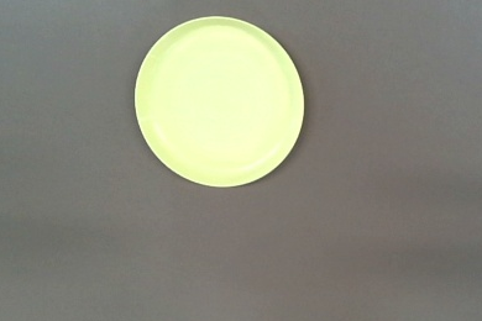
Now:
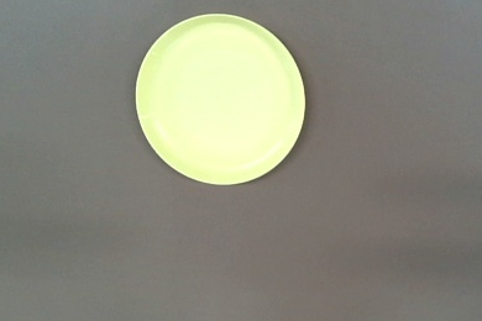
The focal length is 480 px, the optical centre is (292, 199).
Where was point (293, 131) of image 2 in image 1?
[292, 133]
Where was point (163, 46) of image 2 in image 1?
[162, 48]
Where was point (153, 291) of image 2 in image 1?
[153, 293]
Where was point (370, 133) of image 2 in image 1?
[368, 135]
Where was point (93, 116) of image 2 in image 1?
[92, 118]
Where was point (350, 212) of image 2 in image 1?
[349, 214]
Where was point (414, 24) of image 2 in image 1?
[412, 26]
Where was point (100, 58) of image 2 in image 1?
[99, 61]
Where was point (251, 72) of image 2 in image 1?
[250, 74]
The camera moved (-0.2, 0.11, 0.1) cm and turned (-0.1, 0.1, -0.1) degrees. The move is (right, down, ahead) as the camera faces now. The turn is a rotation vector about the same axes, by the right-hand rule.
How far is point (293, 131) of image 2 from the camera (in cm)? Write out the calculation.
Same point in image 1: (292, 133)
Lens distortion: small
Without the rotation = (292, 133) rotated by (0.1, -0.1, 0.1) degrees = (291, 132)
Parallax in x = 291 - 293 = -2 px, too small to triangulate
Depth by eye: about 54.0 cm
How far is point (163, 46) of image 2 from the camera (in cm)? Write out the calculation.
Same point in image 1: (162, 48)
Lens distortion: small
Without the rotation = (162, 48) rotated by (0.1, -0.1, 0.1) degrees = (161, 47)
Parallax in x = 161 - 163 = -2 px, too small to triangulate
Depth by eye: about 51.0 cm
